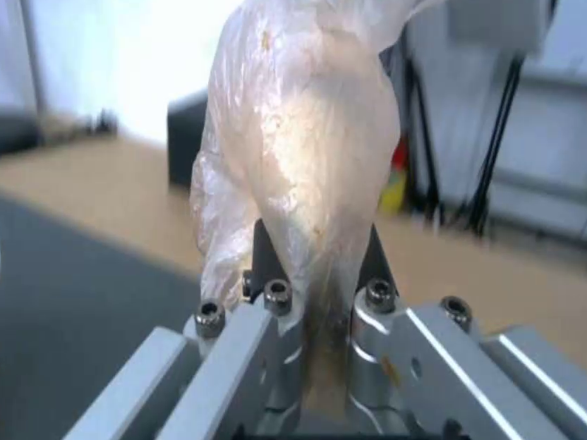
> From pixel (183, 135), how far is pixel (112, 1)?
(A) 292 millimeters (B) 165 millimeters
A
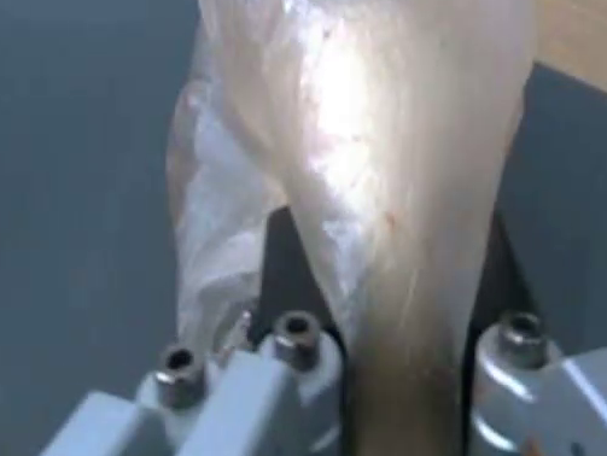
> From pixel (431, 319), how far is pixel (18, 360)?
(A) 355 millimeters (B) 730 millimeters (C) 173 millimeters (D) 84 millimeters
D
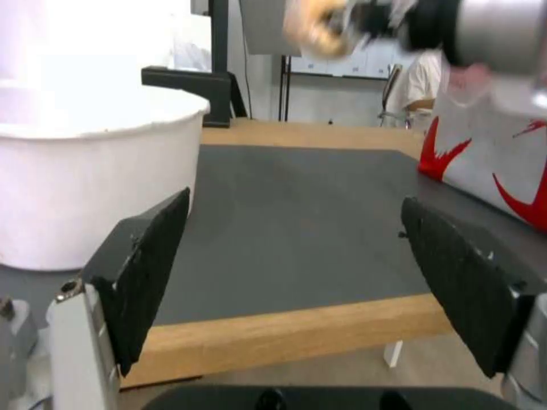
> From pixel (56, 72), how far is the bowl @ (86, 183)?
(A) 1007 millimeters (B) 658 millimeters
B
